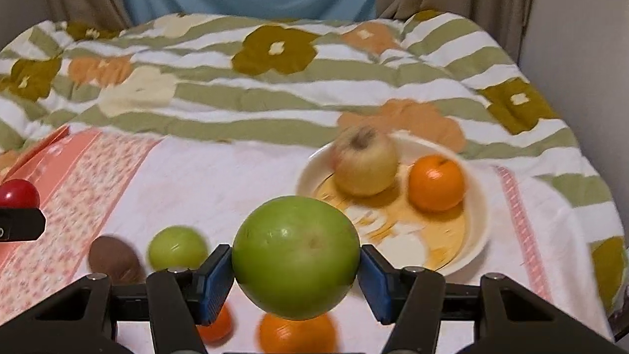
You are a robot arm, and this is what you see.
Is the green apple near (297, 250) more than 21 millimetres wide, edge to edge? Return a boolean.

true

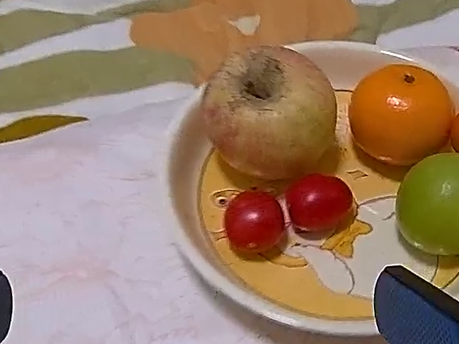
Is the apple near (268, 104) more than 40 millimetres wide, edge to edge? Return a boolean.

true

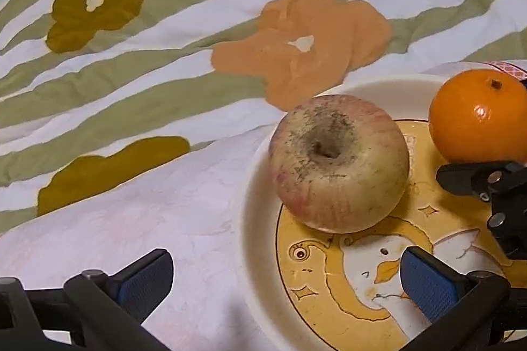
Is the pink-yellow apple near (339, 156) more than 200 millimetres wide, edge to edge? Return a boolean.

false

